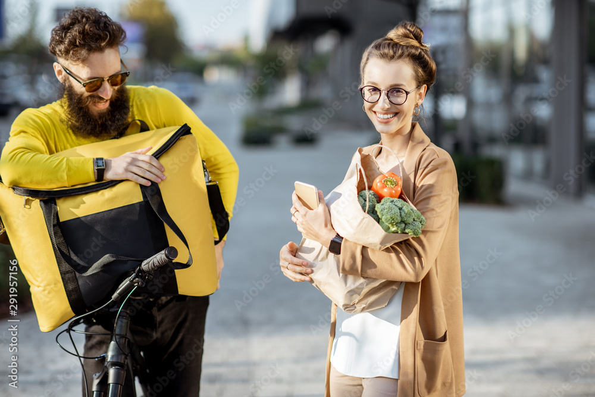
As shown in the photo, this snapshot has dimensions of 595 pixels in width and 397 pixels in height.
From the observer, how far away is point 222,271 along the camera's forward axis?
22.2 feet

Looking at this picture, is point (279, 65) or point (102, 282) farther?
point (279, 65)

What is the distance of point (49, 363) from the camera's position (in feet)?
14.4

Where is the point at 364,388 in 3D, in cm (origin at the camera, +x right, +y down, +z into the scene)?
(23, 65, 194)

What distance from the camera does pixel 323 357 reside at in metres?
4.44

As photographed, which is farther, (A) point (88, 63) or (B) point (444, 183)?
(A) point (88, 63)

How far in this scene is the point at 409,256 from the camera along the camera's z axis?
1752 millimetres

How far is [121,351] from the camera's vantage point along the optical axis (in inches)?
85.5

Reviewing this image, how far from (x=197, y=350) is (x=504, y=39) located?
44.9 feet

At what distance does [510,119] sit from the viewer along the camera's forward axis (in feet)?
45.2

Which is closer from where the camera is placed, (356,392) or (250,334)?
(356,392)

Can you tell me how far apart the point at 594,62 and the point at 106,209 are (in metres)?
11.0

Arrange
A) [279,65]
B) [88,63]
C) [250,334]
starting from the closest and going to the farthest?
[88,63], [250,334], [279,65]

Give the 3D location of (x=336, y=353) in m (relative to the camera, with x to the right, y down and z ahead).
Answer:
(0.14, 0.56, 2.04)

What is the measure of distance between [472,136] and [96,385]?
14802 millimetres

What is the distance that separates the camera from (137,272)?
6.62 feet

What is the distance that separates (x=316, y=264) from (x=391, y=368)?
0.43m

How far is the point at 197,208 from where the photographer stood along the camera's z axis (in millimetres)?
2189

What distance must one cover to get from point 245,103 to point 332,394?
40.1 metres

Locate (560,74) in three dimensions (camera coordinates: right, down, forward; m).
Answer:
(5.26, -2.48, 11.32)

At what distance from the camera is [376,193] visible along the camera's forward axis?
1732mm

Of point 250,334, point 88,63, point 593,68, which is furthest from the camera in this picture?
point 593,68

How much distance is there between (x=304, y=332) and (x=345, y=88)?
83.6 ft
